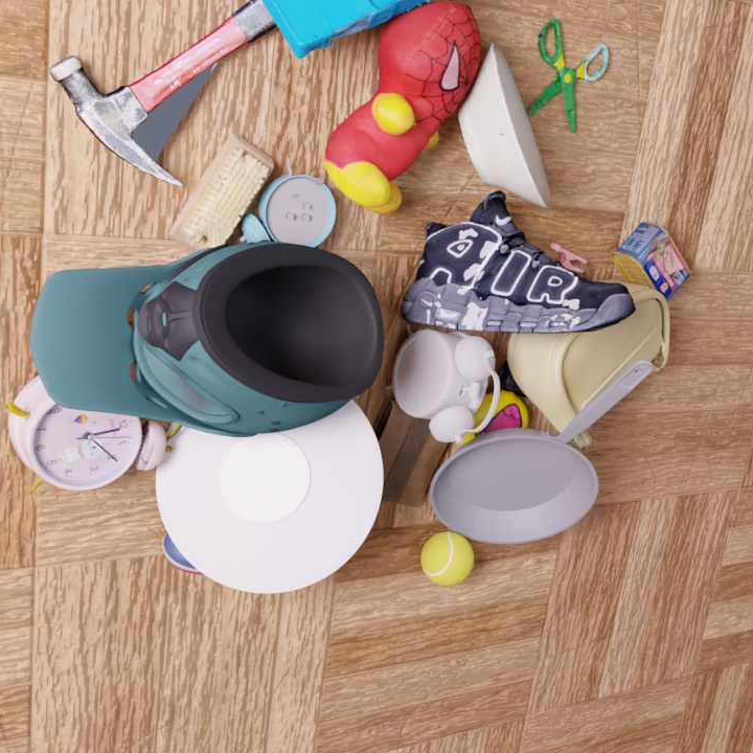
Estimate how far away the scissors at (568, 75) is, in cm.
107.5
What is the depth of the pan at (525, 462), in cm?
110.2
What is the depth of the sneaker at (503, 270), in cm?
101.4
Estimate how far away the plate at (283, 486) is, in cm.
95.5
